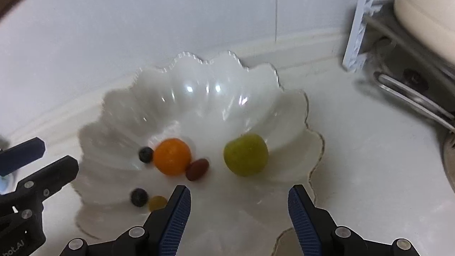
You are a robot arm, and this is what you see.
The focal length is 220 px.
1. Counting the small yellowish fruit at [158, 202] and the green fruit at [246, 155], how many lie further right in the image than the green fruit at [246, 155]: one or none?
none
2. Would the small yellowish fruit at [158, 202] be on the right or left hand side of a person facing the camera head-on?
right
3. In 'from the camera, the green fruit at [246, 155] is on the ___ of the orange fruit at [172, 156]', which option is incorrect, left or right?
left
